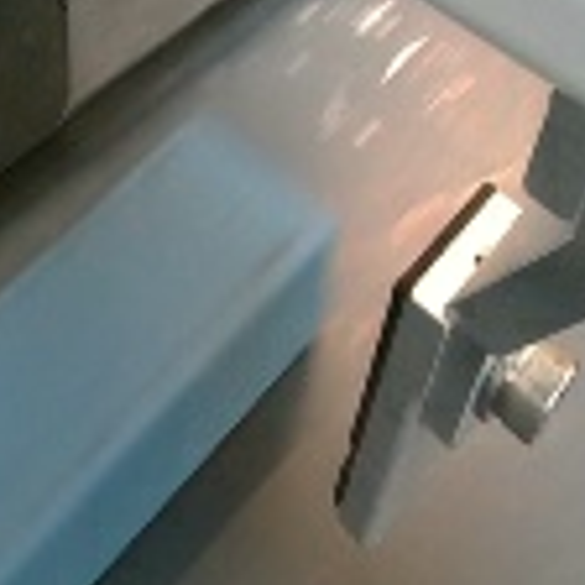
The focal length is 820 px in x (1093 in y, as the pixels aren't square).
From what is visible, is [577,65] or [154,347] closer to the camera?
[577,65]

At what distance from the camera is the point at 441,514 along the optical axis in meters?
0.167

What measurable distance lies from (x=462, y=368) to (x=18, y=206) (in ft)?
0.427

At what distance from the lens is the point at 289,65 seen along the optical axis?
0.235 meters

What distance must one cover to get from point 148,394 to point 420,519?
0.058 m

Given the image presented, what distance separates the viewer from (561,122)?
4.14 inches

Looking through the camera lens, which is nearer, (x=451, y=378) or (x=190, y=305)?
(x=451, y=378)

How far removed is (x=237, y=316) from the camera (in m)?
0.155

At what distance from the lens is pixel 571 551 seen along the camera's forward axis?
16.5 cm

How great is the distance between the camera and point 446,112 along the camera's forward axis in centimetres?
22.8

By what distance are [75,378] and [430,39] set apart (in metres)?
0.138

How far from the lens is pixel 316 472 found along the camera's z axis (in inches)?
6.65

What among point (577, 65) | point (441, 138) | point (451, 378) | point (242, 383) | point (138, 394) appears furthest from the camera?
point (441, 138)

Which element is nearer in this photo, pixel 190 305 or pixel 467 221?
pixel 467 221

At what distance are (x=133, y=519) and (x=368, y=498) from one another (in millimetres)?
47

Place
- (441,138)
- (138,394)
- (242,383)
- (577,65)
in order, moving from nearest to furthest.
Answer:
(577,65) → (138,394) → (242,383) → (441,138)

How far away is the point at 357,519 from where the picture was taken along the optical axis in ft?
0.441

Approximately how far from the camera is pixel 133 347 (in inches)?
5.89

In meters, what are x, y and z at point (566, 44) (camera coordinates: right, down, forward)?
(0.021, -0.014, 0.072)

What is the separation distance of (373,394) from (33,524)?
0.187 feet

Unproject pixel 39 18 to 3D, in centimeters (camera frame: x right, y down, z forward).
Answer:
(-5.0, -4.1, 16.3)

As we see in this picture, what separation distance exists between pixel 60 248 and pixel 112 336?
0.021 m

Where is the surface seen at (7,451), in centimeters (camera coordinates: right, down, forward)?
(-4.9, 2.0, 13.6)
